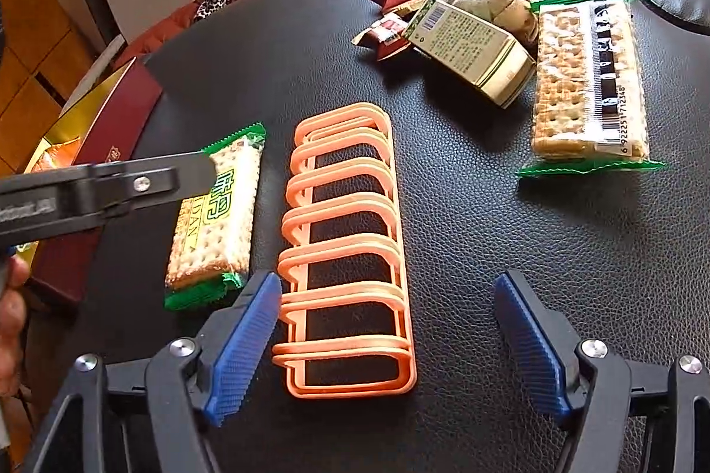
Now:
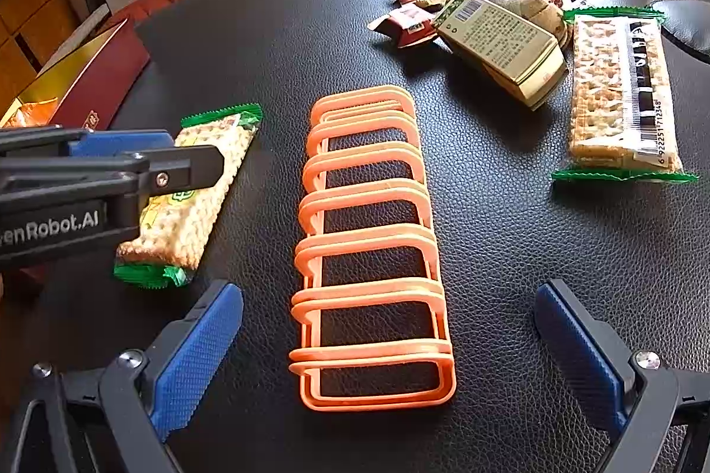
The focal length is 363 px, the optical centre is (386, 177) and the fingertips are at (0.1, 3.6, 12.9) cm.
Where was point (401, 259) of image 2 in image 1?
[371, 264]
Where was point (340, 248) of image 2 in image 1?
[312, 257]
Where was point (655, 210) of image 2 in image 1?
[627, 199]
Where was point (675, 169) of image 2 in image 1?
[642, 157]
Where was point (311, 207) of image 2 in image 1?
[291, 222]
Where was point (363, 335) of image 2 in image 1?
[340, 331]
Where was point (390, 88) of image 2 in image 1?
[361, 105]
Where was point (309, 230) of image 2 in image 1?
[294, 242]
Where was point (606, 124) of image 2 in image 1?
[567, 117]
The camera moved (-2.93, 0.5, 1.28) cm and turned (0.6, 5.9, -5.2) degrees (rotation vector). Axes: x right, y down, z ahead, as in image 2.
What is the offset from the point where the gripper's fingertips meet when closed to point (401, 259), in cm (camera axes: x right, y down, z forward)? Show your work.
Match in image 1: (371, 264)
Lens distortion: small
With the camera's turn undone = (371, 264) rotated by (-0.6, -5.9, 5.2) degrees = (325, 266)
Parallax in x = 325 - 401 = -76 px
Pixels from centre = 325 - 386 = -61 px
Depth = (focal length · move right - pixels from centre · move ahead) / parallax = (363 · (-2.93) - (-61) · 1.28) / (-76) = (-1063.59 - (-78.08)) / (-76) = -985.51 / (-76) = 13.0 cm
Right of the camera = (x - centre x) · depth / focal length = (401 - 386) · 13.0 / 363 = 0.5 cm
Down from the camera = (y - centre y) · depth / focal length = (259 - 177) · 13.0 / 363 = 2.9 cm
Offset = (right, down, depth) - fingertips = (0.5, 2.9, 13.0) - (0.1, 3.6, 12.9) = (0.4, -0.7, 0.1) cm
Would the fingertips close on that exact spot? yes
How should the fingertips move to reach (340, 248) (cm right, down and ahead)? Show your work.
Match in image 1: (312, 257)
Lens distortion: small
With the camera's turn undone = (312, 257) rotated by (-0.6, -5.9, 5.2) degrees = (264, 254)
Parallax in x = 264 - 340 = -76 px
Pixels from centre = 264 - 386 = -122 px
Depth = (focal length · move right - pixels from centre · move ahead) / parallax = (363 · (-2.93) - (-122) · 1.28) / (-76) = (-1063.59 - (-156.16)) / (-76) = -907.43 / (-76) = 11.9 cm
Right of the camera = (x - centre x) · depth / focal length = (340 - 386) · 11.9 / 363 = -1.5 cm
Down from the camera = (y - centre y) · depth / focal length = (248 - 177) · 11.9 / 363 = 2.3 cm
Offset = (right, down, depth) - fingertips = (-1.5, 2.3, 11.9) - (0.1, 3.6, 12.9) = (-1.6, -1.3, -1.0) cm
Would the fingertips close on that exact spot? maybe
